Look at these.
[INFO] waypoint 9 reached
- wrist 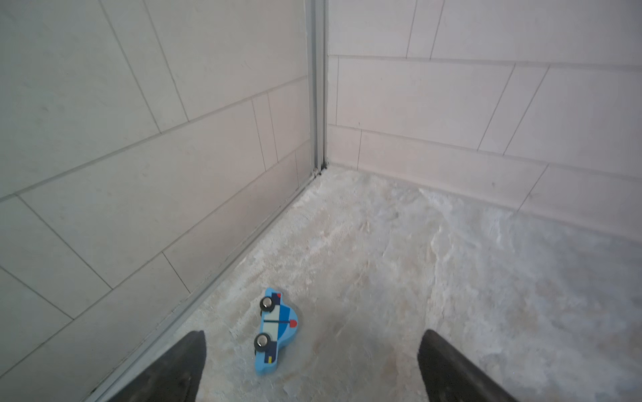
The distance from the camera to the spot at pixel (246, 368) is 220 millimeters.
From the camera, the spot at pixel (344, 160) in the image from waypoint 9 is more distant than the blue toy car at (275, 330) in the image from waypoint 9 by 298 millimeters.
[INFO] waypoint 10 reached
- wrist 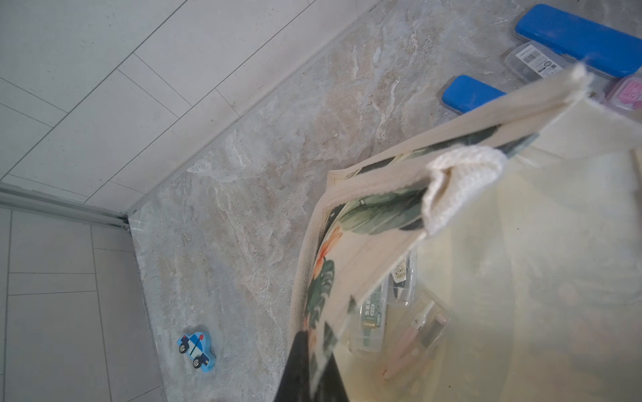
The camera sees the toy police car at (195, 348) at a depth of 385 millimeters.
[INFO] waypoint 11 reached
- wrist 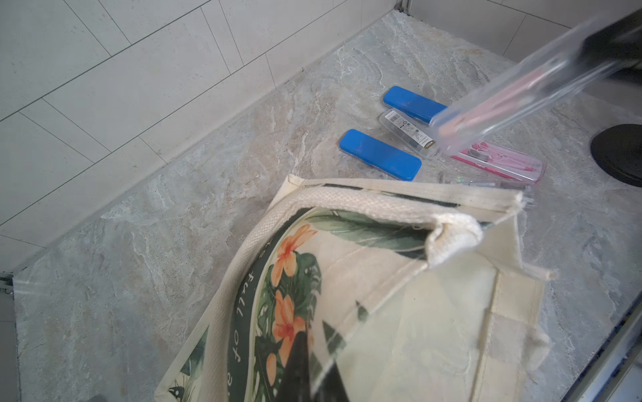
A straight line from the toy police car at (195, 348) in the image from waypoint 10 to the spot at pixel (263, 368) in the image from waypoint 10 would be 125 millimeters long.
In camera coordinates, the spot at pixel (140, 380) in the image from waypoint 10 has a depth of 430 millimeters.
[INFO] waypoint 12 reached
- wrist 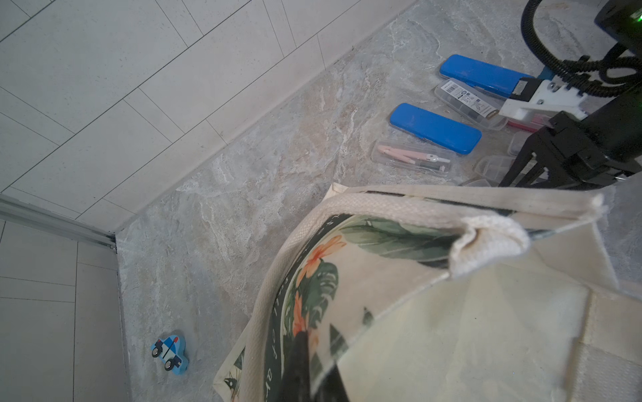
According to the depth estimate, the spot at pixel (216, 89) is 509 millimeters from the camera.
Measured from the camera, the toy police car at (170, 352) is 384 millimeters away.
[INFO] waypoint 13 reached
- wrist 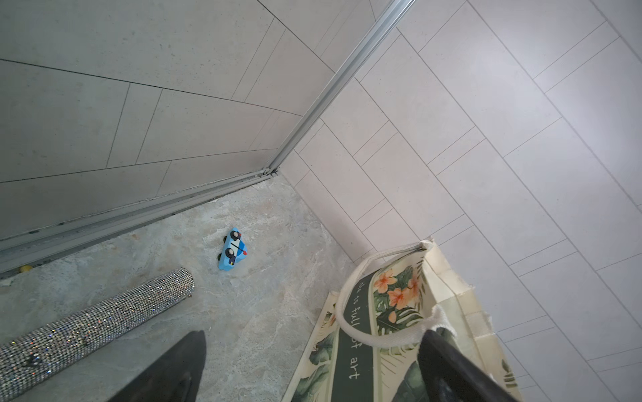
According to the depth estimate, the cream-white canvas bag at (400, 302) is 297 millimeters from the camera.
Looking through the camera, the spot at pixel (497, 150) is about 559 millimeters away.
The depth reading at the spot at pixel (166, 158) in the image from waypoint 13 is 353 millimeters.
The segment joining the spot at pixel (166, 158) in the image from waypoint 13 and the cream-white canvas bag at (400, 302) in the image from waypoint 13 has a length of 399 millimeters.
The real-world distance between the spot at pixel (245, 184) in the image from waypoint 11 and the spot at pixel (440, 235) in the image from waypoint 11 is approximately 424 millimeters.
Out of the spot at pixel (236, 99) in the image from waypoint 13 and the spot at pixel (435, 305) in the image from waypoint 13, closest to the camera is the spot at pixel (435, 305) in the image from waypoint 13.
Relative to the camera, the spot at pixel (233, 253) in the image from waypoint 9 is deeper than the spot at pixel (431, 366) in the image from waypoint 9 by 278 millimeters.
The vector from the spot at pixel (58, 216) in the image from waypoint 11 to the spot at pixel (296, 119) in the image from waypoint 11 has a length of 533 millimeters.
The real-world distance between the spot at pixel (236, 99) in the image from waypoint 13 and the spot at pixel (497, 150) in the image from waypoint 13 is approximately 618 millimeters.
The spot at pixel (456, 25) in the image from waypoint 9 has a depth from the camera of 332 millimeters.
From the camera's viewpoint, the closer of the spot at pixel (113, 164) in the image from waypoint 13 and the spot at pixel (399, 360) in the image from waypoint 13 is the spot at pixel (399, 360) in the image from waypoint 13.
